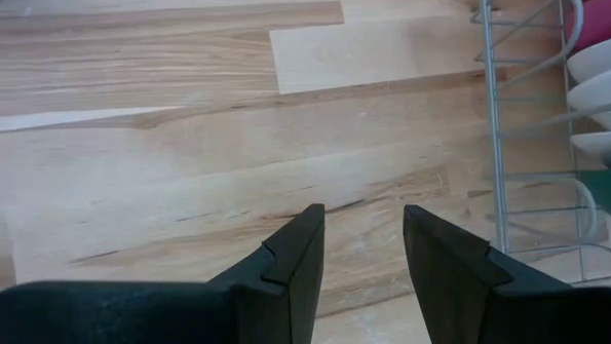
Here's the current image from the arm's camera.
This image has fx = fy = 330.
[INFO] approach-axis distance from the jaw tips to the white plate at column 599, row 85 (cm): 10.5
[INFO] the white plate at column 599, row 85 left-right relation to gripper: right
